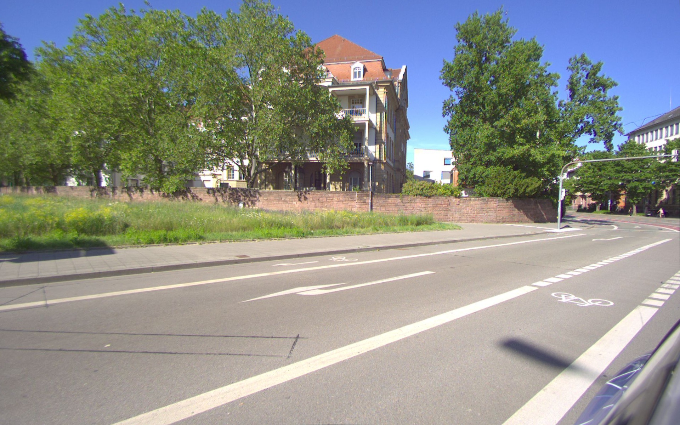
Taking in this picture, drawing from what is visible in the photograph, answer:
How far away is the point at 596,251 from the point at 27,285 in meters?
16.7

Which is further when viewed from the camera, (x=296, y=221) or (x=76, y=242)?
(x=296, y=221)

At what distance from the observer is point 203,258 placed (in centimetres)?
910

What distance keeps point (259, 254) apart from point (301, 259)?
1.19 m

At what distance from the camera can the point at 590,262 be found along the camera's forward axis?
10125 millimetres

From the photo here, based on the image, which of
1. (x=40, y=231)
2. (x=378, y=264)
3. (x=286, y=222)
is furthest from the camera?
(x=286, y=222)

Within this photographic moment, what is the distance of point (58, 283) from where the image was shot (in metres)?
6.64

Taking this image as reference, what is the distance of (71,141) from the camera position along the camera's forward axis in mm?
33059

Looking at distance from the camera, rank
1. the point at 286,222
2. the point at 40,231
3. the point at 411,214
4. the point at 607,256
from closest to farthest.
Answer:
the point at 40,231 < the point at 607,256 < the point at 286,222 < the point at 411,214

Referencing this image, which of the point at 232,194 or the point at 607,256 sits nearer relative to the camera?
the point at 607,256

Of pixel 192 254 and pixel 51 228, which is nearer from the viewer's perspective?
pixel 192 254

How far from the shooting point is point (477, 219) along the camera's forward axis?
31.1 metres

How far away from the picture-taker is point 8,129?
4176cm

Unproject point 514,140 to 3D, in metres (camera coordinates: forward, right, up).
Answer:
(33.19, 16.93, 6.18)

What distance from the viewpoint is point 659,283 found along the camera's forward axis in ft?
23.7

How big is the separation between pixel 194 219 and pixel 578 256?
531 inches

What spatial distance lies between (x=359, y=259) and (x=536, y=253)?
665cm

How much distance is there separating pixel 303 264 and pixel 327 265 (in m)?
0.65

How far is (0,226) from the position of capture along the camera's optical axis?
388 inches

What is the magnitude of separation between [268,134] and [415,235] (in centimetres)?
1638

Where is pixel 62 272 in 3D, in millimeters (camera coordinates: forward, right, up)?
(7096, -5519, -1245)

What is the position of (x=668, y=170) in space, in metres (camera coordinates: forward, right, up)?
(58.70, 55.64, 6.03)

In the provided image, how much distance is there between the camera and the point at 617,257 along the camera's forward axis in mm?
11346
